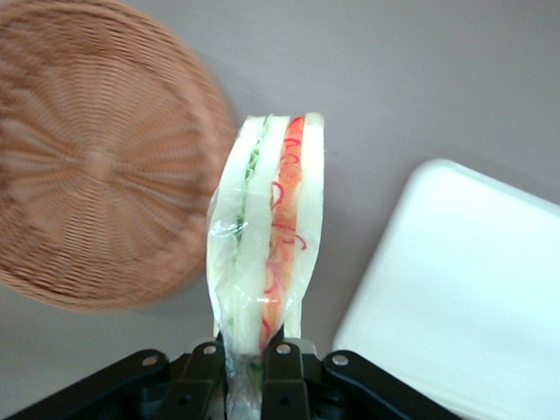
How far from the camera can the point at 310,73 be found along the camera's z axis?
1.137 feet

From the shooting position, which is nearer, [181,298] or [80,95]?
[80,95]

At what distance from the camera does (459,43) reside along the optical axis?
33.9 centimetres

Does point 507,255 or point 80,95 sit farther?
point 507,255

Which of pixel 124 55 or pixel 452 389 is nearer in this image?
pixel 124 55

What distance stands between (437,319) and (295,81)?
1.023ft

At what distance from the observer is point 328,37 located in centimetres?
33.9

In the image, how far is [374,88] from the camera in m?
0.349

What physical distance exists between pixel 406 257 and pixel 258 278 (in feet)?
0.961

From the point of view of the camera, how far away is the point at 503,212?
367 mm

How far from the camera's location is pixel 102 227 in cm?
36.7

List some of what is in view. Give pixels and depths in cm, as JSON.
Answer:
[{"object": "tray", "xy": [463, 289], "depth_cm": 38.6}, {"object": "wrapped sandwich", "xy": [267, 236], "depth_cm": 13.4}, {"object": "basket", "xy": [92, 157], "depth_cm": 35.5}]

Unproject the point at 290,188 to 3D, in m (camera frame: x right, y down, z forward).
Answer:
(0.004, -0.011, 0.143)

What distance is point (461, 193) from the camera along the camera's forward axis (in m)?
0.364

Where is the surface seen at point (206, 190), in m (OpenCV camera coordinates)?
(-0.078, -0.025, 0.349)

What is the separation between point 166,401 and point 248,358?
0.040 meters

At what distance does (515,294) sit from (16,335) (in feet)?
1.951

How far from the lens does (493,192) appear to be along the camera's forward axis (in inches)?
14.27
